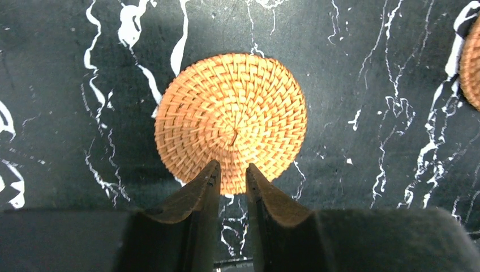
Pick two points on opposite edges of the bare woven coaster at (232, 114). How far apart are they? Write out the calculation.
Real size ~ 9.8 cm
Edges: (159, 107), (303, 138)
Apparent size = sqrt((303 - 159)**2 + (138 - 107)**2) = 147 px
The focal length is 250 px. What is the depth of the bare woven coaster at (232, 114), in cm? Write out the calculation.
Distance from the camera = focal length * real size / apparent size = 250 * 9.8 / 147 = 16.7 cm
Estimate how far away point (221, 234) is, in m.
0.200
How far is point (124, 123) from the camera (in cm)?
15.0
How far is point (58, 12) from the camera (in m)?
0.121
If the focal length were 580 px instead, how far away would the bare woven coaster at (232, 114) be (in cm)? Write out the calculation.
Distance from the camera = focal length * real size / apparent size = 580 * 9.8 / 147 = 38.7 cm
